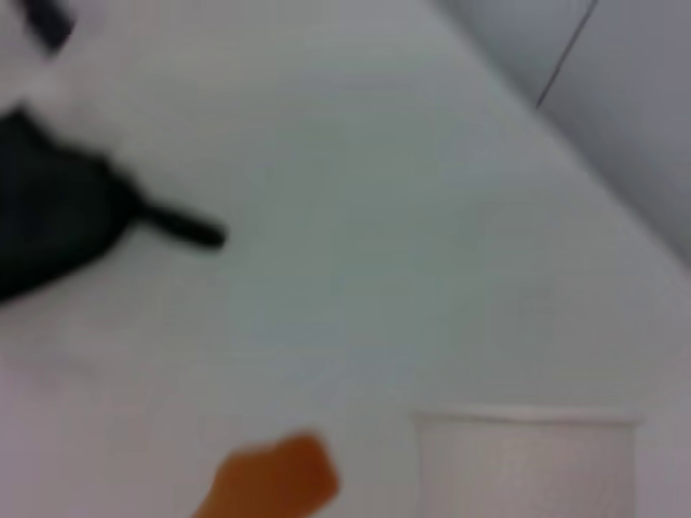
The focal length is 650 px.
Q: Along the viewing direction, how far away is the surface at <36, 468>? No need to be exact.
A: It's about 25 cm away.
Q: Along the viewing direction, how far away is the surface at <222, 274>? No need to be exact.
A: It's about 32 cm away.
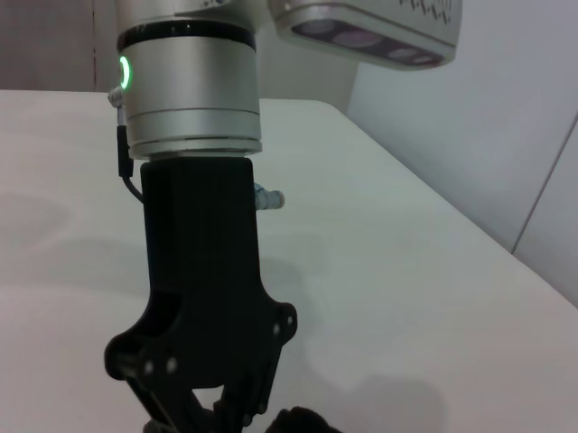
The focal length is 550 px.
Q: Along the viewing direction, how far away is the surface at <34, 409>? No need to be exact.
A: It's about 30 cm away.
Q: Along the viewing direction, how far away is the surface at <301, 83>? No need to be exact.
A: It's about 118 cm away.
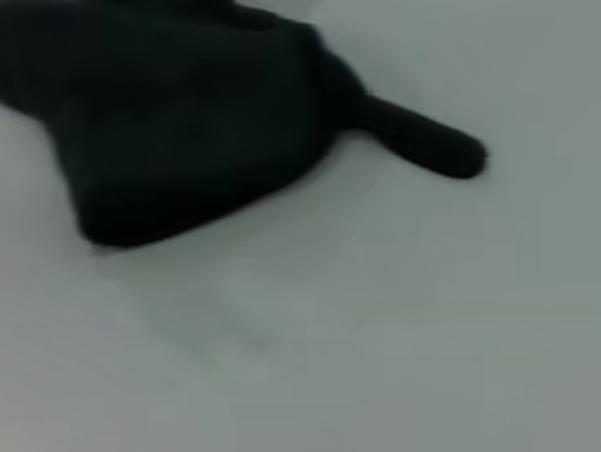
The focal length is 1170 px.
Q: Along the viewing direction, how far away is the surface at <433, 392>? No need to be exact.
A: It's about 33 cm away.
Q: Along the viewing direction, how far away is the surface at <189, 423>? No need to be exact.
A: It's about 32 cm away.
